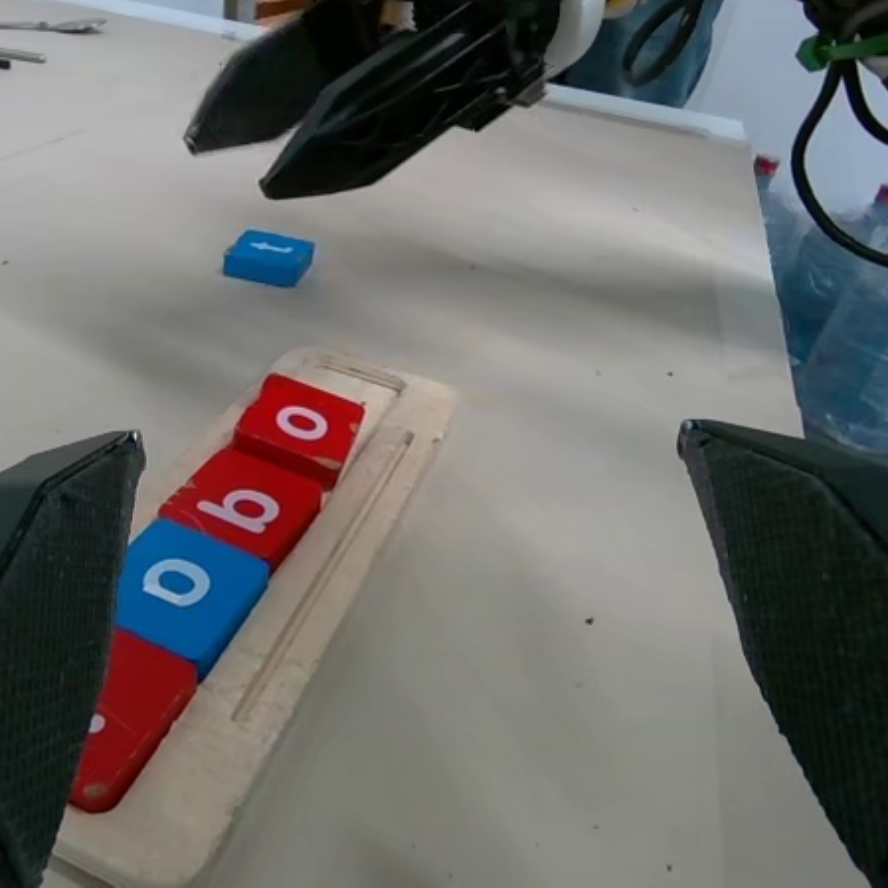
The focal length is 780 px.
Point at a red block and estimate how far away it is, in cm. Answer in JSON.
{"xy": [153, 685], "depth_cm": 14.8}
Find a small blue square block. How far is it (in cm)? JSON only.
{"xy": [192, 586], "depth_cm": 16.8}
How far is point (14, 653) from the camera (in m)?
0.067
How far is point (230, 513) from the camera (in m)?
0.188
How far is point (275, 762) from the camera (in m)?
0.151
